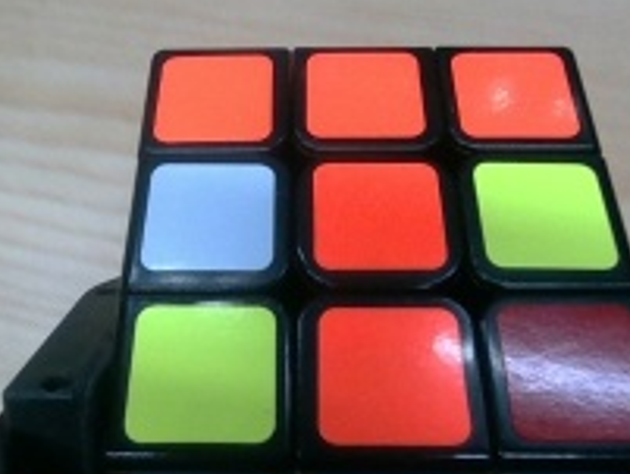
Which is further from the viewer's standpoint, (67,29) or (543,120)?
(67,29)

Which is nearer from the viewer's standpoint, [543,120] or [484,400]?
[484,400]

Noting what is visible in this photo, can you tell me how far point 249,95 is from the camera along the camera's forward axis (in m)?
0.10

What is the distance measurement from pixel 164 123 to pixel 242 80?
1.3cm

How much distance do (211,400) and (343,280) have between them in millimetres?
20

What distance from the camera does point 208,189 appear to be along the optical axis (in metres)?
0.09

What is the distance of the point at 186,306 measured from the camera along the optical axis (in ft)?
0.25

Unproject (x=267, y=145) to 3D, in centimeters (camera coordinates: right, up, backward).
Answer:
(-0.6, 1.2, -9.0)

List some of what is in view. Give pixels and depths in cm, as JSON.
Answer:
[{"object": "puzzle cube", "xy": [377, 252], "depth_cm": 8.1}]

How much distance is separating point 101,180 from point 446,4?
0.12 m

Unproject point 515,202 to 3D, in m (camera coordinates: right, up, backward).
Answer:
(0.025, 0.004, -0.085)

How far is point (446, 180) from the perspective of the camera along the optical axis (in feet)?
0.29

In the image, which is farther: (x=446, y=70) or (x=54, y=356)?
(x=446, y=70)

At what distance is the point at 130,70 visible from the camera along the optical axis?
0.656 feet

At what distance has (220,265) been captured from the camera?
80 mm

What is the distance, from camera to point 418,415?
0.07m

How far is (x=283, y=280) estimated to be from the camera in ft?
0.26

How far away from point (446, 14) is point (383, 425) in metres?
0.17
